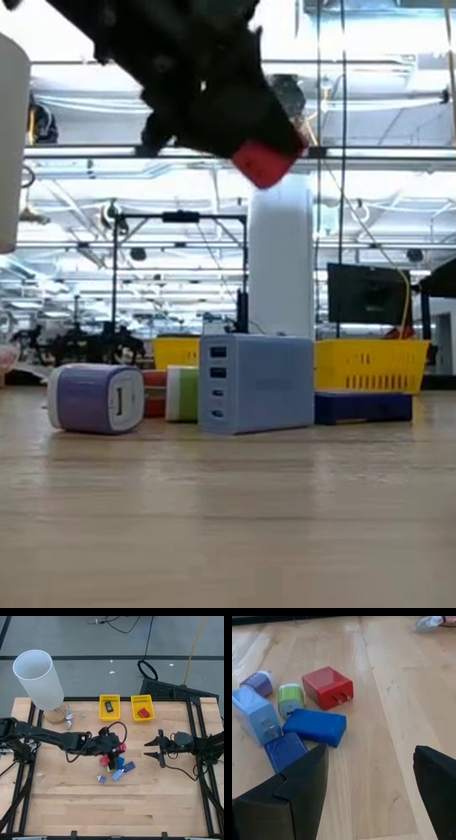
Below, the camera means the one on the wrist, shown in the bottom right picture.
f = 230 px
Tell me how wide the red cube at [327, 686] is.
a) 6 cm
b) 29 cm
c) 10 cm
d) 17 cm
a)
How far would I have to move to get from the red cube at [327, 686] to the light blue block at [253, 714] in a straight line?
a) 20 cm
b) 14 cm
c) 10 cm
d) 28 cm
c)
